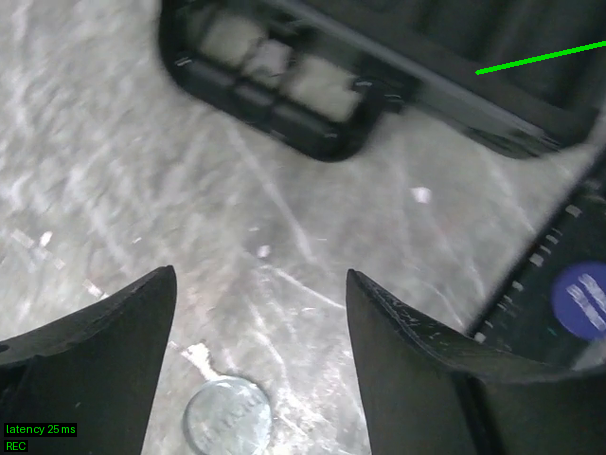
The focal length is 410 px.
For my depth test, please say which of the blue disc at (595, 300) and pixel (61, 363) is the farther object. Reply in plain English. My answer is the blue disc at (595, 300).
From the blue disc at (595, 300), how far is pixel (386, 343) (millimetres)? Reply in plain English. That's roughly 237 mm.
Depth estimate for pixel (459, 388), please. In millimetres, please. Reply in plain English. The camera is 59 mm from pixel (459, 388).
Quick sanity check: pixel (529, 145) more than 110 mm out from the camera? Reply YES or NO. YES.
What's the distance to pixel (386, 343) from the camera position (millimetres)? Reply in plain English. Its depth is about 95 mm.
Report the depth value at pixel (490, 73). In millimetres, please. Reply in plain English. Looks like 211 mm.
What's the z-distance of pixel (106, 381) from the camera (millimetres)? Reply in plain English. It's 86 mm away.
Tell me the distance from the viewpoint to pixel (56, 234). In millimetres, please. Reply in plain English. Its depth is about 255 mm.
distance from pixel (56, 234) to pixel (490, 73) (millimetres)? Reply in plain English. I'd say 271 mm.
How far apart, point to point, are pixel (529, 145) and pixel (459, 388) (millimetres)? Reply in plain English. 205 mm
